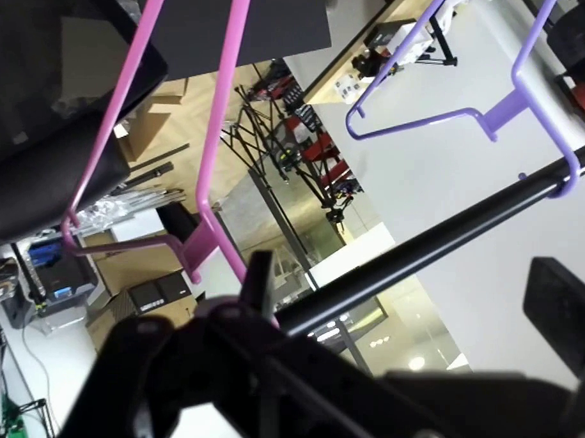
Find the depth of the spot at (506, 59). About 199.7 centimeters.
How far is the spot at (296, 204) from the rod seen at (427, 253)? About 400.2 centimeters.
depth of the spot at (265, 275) About 13.8 centimeters.
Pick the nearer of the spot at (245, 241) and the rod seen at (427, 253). The rod seen at (427, 253).
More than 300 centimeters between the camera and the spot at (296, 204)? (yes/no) Yes.
